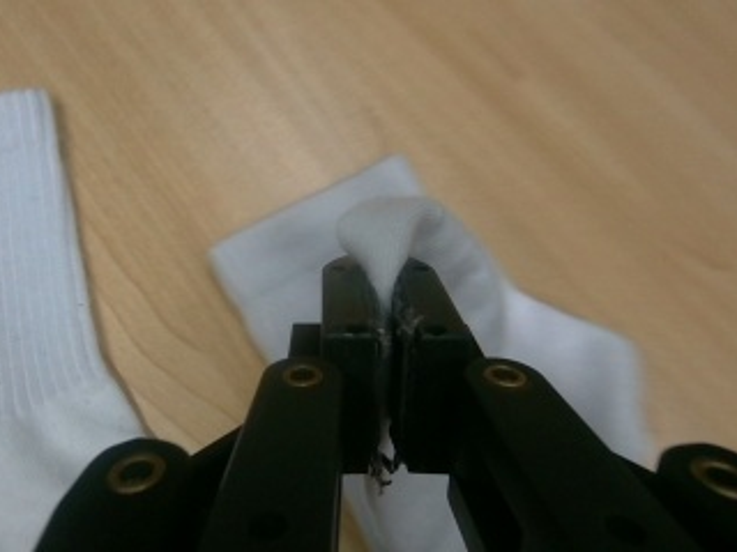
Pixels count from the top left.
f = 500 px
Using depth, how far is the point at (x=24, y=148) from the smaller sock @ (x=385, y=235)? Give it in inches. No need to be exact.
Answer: 5 inches
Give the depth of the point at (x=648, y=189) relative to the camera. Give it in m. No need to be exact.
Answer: 0.19 metres
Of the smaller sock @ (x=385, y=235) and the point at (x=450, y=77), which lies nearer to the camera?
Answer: The smaller sock @ (x=385, y=235)
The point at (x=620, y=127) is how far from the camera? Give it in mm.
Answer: 199 millimetres
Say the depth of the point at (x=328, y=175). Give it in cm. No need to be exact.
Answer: 17 centimetres
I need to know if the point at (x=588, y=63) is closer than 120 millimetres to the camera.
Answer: No
